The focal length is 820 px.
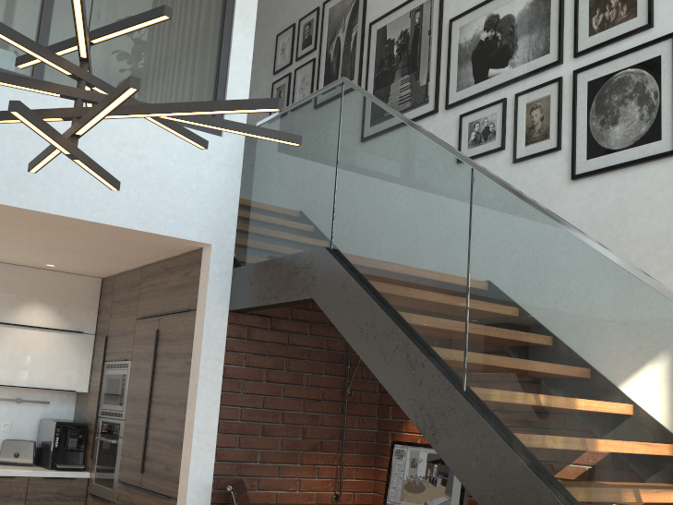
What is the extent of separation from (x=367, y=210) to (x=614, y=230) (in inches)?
50.7

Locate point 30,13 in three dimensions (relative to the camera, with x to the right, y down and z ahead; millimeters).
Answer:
(-1750, -1365, 4658)

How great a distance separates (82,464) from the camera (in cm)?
634

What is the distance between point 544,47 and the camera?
4.87 meters

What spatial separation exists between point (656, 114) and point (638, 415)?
2.04m

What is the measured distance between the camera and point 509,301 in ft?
10.4

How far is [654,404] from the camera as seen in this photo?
2582 mm

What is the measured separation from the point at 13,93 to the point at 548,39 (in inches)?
121

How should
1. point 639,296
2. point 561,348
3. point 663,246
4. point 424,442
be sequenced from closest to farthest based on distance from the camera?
point 639,296 → point 561,348 → point 663,246 → point 424,442

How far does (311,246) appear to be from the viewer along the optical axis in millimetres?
4467

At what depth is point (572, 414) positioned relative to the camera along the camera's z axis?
2834 mm

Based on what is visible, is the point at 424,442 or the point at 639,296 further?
the point at 424,442

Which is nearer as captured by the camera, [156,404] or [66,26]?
[66,26]

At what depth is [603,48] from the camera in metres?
4.51

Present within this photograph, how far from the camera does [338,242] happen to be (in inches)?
167

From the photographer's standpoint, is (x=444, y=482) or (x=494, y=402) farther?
(x=444, y=482)

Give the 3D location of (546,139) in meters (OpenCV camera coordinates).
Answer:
(1.20, -0.65, 4.73)

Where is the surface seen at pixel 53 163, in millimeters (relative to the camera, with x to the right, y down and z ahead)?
(-1593, -498, 4576)

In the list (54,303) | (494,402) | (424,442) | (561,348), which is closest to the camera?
(561,348)

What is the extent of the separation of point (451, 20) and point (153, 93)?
82.6 inches

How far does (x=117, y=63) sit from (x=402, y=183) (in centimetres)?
210

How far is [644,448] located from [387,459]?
9.98 ft

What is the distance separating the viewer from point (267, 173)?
16.6ft
